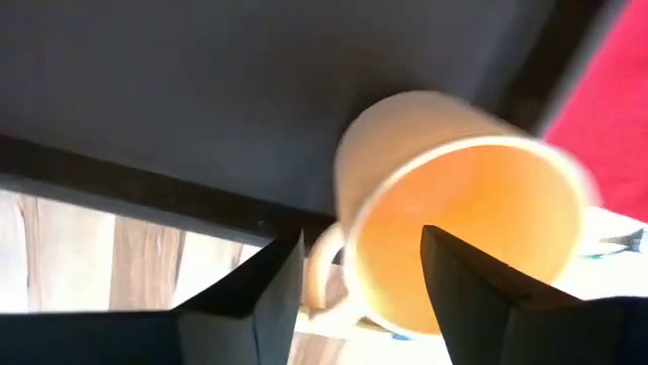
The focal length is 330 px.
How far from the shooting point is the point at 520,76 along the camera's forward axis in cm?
17.8

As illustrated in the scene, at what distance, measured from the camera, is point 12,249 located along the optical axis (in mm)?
211

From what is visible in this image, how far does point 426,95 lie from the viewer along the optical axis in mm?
173

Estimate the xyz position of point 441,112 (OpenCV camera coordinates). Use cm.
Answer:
(4.8, -3.0, 14.1)

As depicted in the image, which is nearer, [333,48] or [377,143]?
[377,143]

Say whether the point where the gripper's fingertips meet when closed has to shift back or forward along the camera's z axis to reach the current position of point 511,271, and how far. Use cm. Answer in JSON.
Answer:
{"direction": "back", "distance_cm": 3.7}

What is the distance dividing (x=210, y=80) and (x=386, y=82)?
3.72 inches

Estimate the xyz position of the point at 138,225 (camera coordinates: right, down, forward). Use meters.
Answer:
(-0.123, 0.027, 0.209)

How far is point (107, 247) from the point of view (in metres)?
0.21

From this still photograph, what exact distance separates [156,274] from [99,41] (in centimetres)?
15.0

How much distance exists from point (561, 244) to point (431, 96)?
0.295 feet

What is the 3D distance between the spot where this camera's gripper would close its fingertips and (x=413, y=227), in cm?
8.4

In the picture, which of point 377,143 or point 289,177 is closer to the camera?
point 377,143

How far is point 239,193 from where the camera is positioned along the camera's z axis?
20.4 centimetres

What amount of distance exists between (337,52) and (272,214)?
10.3cm

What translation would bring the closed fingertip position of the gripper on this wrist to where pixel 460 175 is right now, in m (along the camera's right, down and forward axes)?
(0.061, -0.023, 0.073)

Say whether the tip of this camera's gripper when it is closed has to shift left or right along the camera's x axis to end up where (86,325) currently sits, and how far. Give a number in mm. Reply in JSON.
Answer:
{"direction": "left", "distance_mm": 36}

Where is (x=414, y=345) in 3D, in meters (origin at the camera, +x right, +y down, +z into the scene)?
(0.073, 0.140, 0.283)

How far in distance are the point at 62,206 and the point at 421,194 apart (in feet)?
0.71

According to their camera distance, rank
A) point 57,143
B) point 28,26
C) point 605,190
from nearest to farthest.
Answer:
point 28,26 < point 57,143 < point 605,190

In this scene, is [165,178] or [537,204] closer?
[537,204]

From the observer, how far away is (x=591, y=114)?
19.2 centimetres

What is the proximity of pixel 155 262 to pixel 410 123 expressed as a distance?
19.3cm

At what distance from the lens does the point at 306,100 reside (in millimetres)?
182

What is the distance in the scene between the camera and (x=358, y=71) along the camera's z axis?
0.18 metres

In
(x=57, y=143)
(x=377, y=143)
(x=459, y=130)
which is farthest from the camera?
(x=57, y=143)

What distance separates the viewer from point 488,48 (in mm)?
176
